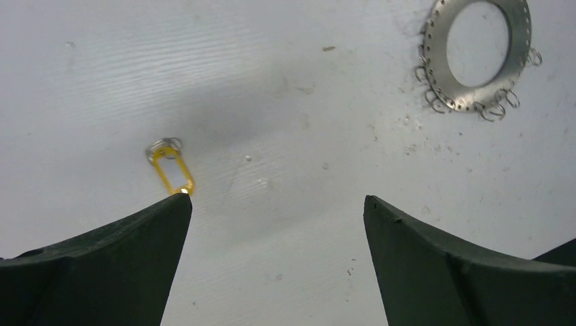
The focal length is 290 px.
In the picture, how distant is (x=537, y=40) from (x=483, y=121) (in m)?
0.109

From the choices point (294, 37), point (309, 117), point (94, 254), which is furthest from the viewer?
point (309, 117)

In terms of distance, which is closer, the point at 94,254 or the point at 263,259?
the point at 94,254

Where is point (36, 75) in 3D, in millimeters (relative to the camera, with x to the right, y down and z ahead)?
(-180, -66, 209)

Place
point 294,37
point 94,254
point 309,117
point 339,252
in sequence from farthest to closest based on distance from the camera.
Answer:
point 339,252 → point 309,117 → point 294,37 → point 94,254

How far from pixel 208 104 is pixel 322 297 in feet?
0.788

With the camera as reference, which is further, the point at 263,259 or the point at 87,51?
the point at 263,259

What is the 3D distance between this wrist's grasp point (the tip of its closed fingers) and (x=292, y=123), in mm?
135

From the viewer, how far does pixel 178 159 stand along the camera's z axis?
0.250 meters

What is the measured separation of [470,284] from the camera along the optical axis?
0.201 ft

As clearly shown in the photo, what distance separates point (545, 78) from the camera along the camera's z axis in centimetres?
34.6

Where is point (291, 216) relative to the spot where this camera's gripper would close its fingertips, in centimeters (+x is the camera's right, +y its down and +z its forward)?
(1.1, 3.3, 14.5)

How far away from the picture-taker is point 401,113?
0.302 meters

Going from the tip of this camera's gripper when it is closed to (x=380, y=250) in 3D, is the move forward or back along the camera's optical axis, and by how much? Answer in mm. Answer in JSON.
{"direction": "back", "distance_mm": 28}

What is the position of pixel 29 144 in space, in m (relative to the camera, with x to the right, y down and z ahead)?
(-0.193, -0.017, 0.218)

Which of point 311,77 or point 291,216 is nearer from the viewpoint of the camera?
point 311,77

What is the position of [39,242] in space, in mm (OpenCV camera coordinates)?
(-201, 62, 235)

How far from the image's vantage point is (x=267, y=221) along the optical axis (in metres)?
0.288

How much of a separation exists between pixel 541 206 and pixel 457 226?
5.64 inches

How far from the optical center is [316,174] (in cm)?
29.1

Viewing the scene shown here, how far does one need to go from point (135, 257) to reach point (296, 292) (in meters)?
0.253

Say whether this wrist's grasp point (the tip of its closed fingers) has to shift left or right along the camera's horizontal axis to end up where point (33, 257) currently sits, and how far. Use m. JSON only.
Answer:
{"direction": "left", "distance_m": 0.058}

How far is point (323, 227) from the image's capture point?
0.308 metres

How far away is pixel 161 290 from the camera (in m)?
0.116

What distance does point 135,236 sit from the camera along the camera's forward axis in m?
0.096

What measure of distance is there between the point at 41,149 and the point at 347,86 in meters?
0.259

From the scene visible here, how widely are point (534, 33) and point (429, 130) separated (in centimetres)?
16.5
